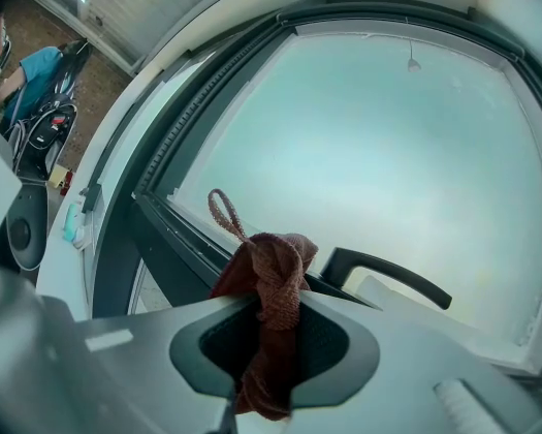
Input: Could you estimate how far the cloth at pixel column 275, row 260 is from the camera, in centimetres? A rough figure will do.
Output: 9cm.
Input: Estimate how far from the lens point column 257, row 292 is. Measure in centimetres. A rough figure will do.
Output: 9cm.
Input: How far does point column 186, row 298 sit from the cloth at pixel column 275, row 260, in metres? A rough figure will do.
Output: 0.15m.
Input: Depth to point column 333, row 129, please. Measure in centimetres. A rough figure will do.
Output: 23cm.
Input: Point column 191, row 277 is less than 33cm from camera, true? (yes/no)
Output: Yes.
